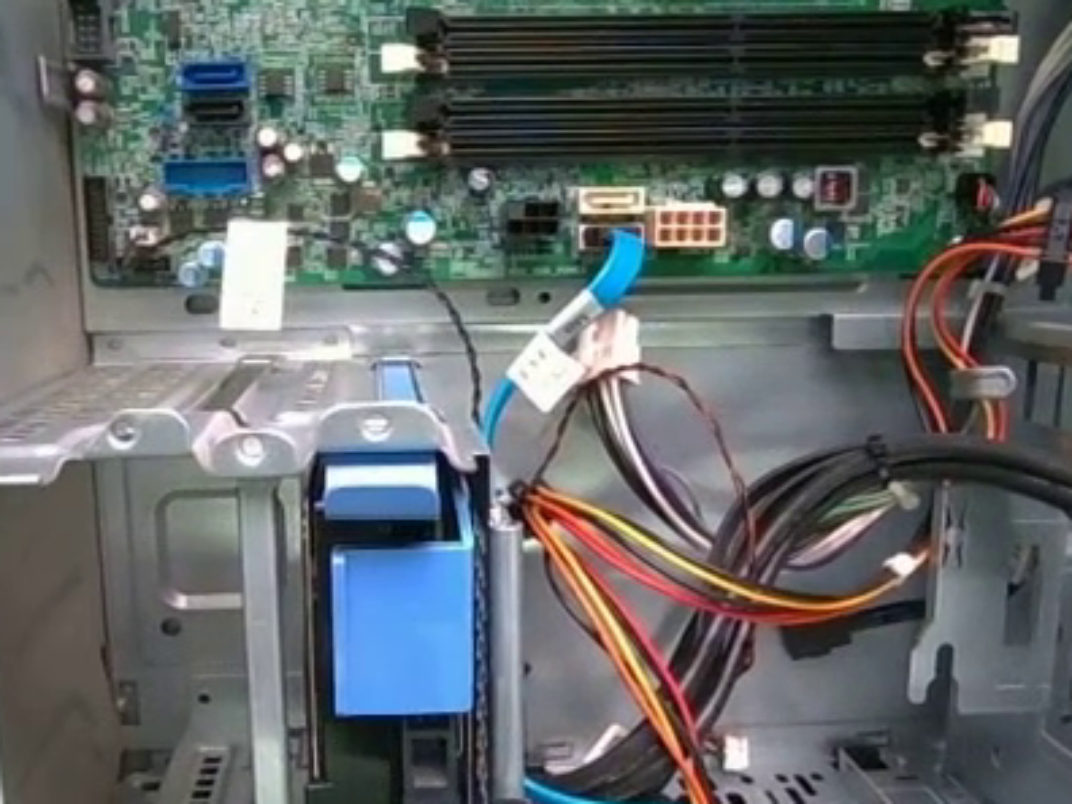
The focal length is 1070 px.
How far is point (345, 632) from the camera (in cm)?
16.2
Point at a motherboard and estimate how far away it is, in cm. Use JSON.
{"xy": [453, 23], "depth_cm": 27.9}
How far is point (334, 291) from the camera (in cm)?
30.4
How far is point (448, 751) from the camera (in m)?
0.173
